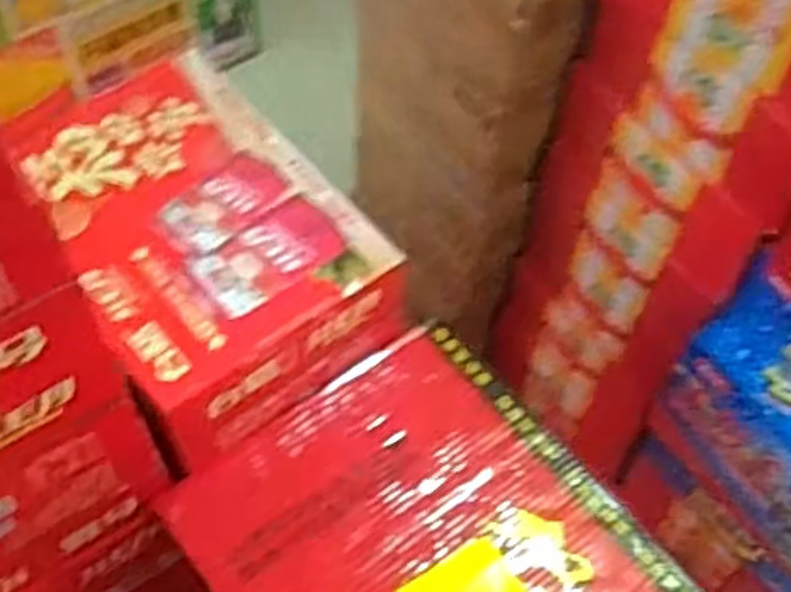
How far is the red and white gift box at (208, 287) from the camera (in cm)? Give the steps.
Opposite edges: (123, 81), (306, 398)
Physical size ≈ 28.4 cm
Apparent size = √((306 - 123)² + (398 - 81)²) = 366 px
Focal length ≈ 980 px
Depth = focal length × physical size / apparent size = 980 × 28.4 / 366 = 76.0 cm
